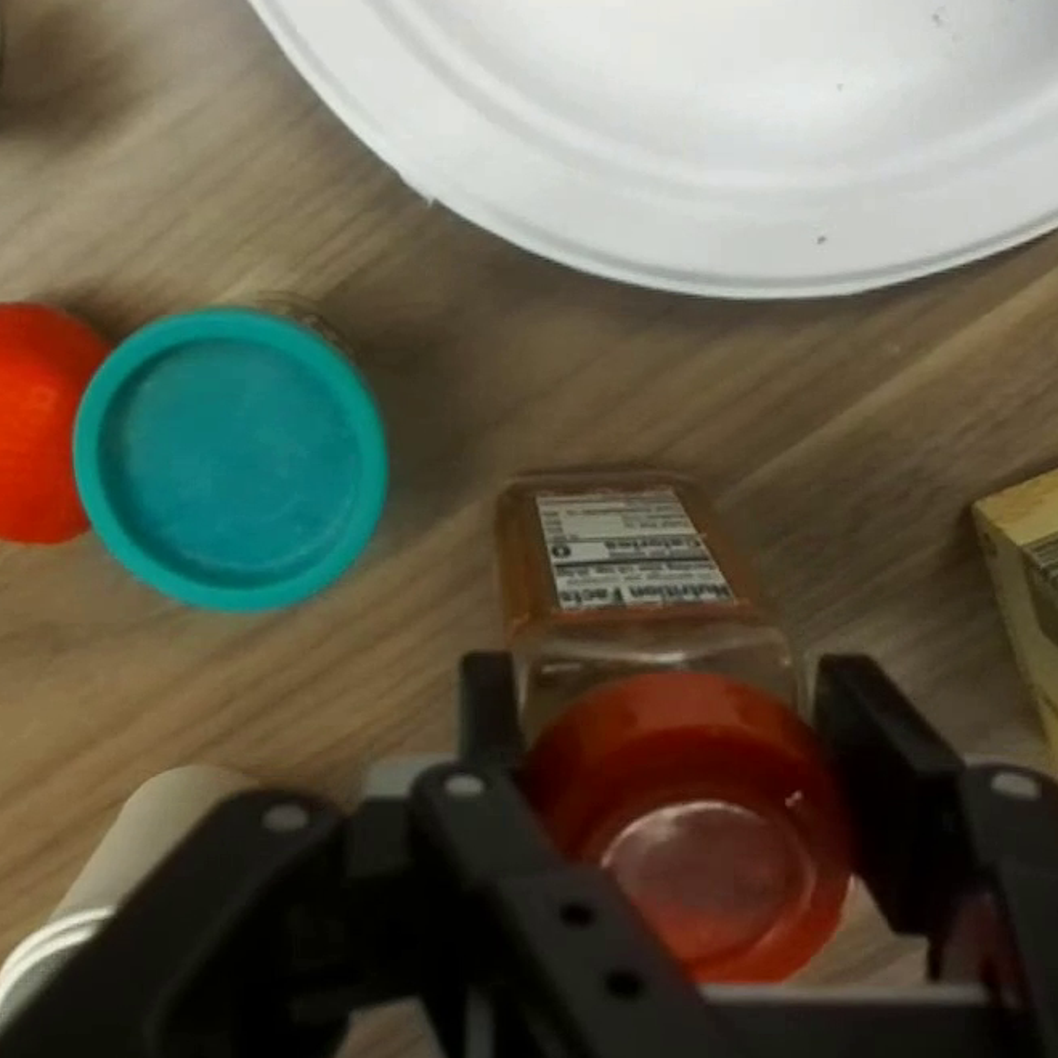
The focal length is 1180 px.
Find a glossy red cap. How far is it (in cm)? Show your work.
Location: (676, 777)
Opposite edges: (587, 693), (834, 931)
Span in pixels = √((834 - 587)² + (931 - 693)²) = 343 px
Real span ≈ 4.2 cm
Distance from the camera = focal length × real span / span in pixels = 1180 × 4.2 / 343 = 14.4 cm
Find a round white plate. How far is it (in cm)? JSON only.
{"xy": [732, 138], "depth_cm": 21.4}
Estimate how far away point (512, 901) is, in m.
0.098
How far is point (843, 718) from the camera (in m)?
0.155
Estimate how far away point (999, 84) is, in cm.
20.9
